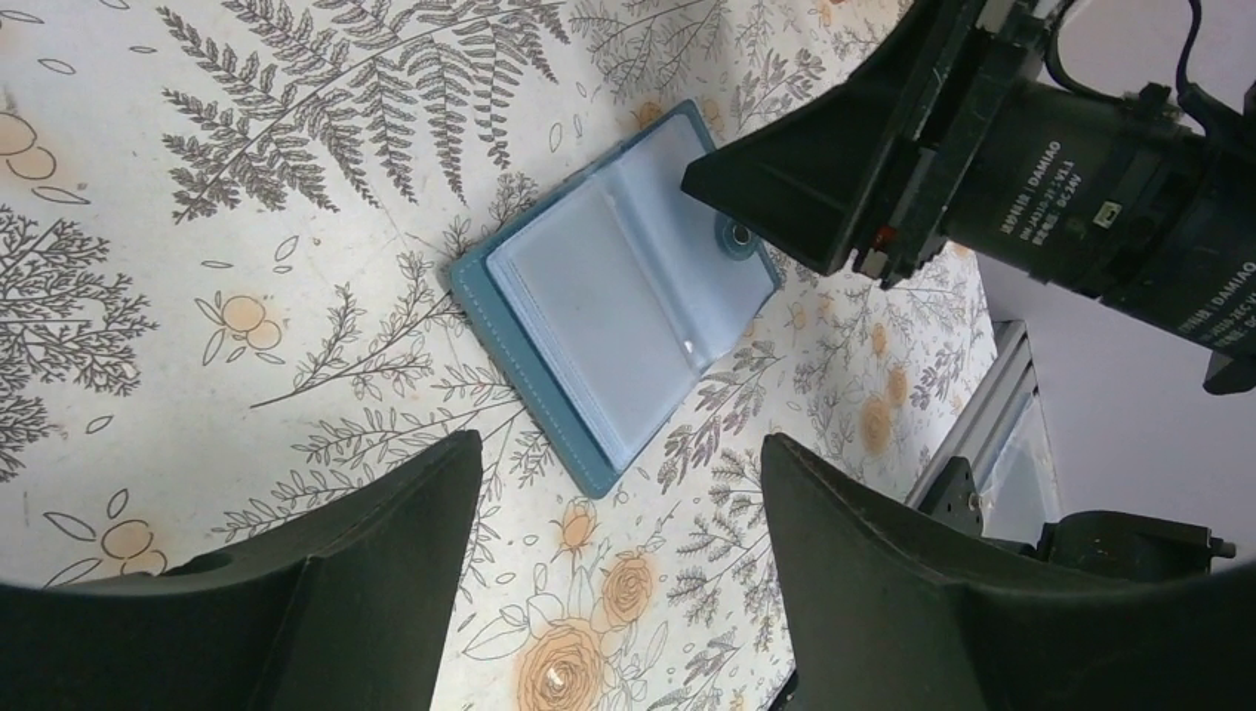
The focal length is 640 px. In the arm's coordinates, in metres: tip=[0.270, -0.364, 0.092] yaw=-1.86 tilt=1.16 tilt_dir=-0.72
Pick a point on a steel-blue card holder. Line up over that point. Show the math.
Steel-blue card holder: pixel (612, 292)
Where the gripper would land: (450, 440)
Error right in the image: about 0.060 m
Error up in the image: about 0.058 m
Image right, in the arm's axes = (cos(yaw), sin(yaw)) = (cos(-1.86), sin(-1.86)) = (-0.285, -0.958)
Image up, in the arm's axes = (-sin(yaw), cos(yaw)) = (0.958, -0.285)
Move = error right * image right + error up * image up = 0.060 * (-0.285, -0.958) + 0.058 * (0.958, -0.285) = (0.038, -0.074) m
New position = tip + move = (0.270, -0.364) + (0.038, -0.074) = (0.308, -0.438) m
Length of the move = sqrt(0.038^2 + (-0.074)^2) = 0.083 m
Lined up to begin with (within 0.02 m)? 0.083 >= 0.02, so no
